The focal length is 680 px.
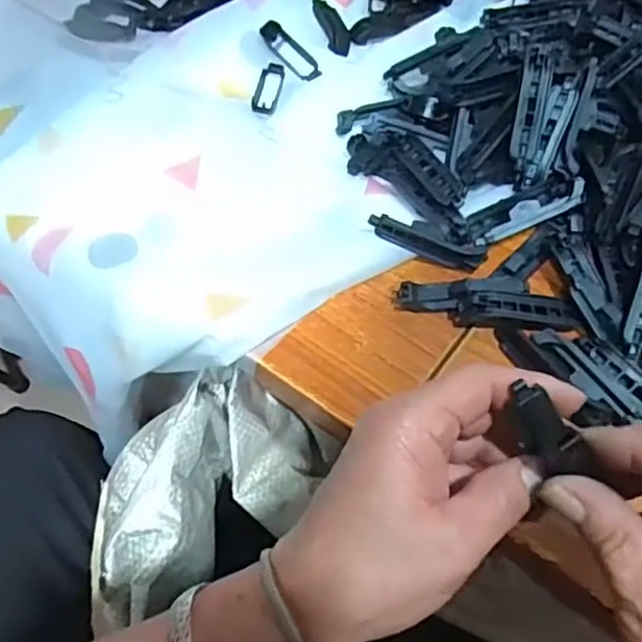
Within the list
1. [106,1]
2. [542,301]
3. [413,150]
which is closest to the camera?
[542,301]

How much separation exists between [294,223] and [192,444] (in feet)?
0.530

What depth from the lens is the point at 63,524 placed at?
48.8 centimetres

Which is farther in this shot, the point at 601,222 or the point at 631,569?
the point at 601,222

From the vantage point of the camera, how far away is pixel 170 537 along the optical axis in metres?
0.413

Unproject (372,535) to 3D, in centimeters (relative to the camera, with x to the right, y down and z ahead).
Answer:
(1.9, 7.7, 24.3)

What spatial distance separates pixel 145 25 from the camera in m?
0.565

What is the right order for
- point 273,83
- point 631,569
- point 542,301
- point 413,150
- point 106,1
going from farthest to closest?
1. point 106,1
2. point 273,83
3. point 413,150
4. point 542,301
5. point 631,569

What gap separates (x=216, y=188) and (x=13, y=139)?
6.12 inches

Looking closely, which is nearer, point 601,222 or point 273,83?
point 601,222

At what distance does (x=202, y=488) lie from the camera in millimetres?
463

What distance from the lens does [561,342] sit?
389mm

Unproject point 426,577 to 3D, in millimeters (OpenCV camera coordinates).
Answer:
(38, 91, 240)

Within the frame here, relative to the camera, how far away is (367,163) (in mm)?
454

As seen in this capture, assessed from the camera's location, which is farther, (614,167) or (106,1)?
(106,1)

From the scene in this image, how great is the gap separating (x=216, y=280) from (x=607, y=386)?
243mm

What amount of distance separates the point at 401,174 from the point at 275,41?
15.9 cm

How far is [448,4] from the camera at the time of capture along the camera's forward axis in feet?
1.794

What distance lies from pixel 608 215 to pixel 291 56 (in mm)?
262

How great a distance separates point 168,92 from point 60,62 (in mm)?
86

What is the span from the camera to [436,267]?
1.432 ft

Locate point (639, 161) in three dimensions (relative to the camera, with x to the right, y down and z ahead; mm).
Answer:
(201, -101, 426)

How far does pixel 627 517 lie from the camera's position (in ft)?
0.808
